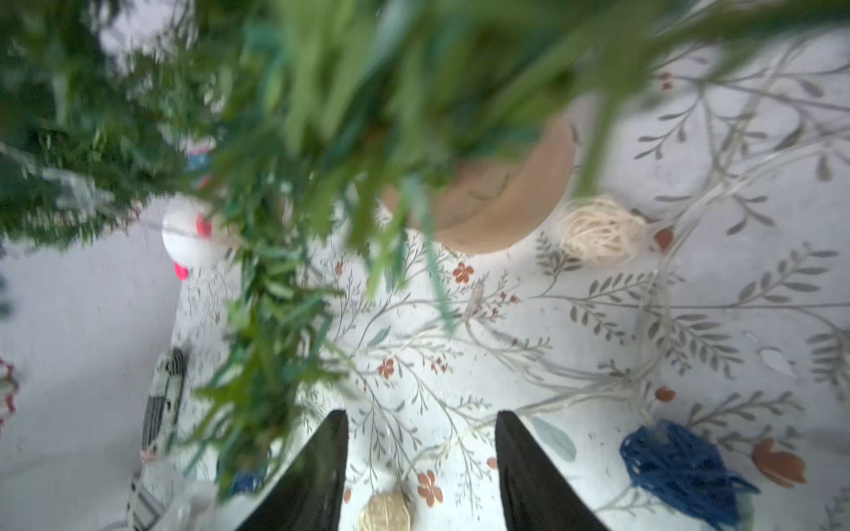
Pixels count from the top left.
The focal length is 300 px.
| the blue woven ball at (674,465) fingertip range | 0.089 m |
